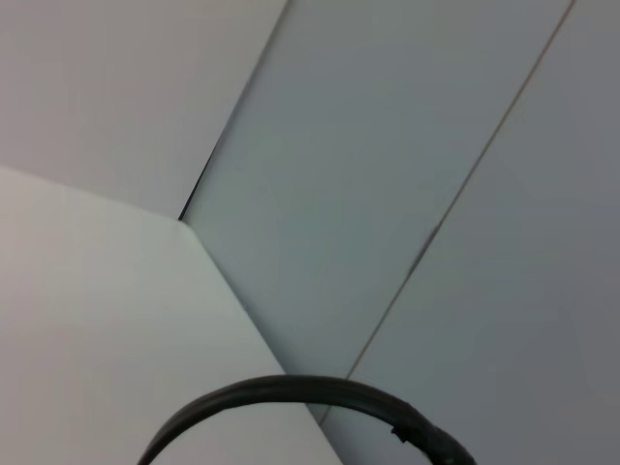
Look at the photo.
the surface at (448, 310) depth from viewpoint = 0.452 metres
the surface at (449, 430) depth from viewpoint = 0.428 metres
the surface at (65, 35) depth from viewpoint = 0.635 metres
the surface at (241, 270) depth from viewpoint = 0.681 metres
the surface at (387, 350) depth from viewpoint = 0.489 metres
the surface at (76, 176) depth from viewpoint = 0.714 metres
